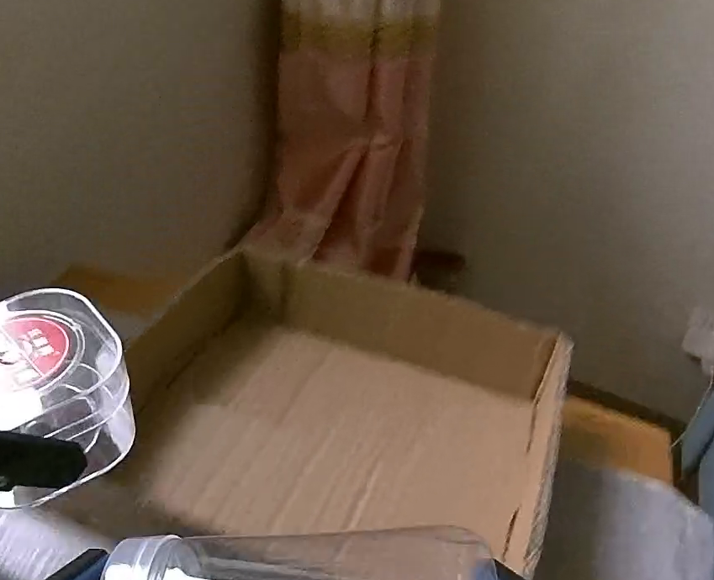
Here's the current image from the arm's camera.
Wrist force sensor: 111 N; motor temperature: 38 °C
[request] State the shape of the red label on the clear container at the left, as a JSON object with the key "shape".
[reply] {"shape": "round"}
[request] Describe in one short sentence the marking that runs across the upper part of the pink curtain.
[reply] A yellowish horizontal band runs across the curtain, with a paler section above it.
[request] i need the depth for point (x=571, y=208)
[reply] Around 1.176 metres.
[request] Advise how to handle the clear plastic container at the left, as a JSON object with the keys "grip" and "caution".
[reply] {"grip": "hold it gently by its opposite sides", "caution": "avoid squeezing hard, as the thin plastic could crack or bend"}
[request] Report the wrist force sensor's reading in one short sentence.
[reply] The wrist force sensor reads 111 N.
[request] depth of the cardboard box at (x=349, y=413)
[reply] Around 0.406 metres.
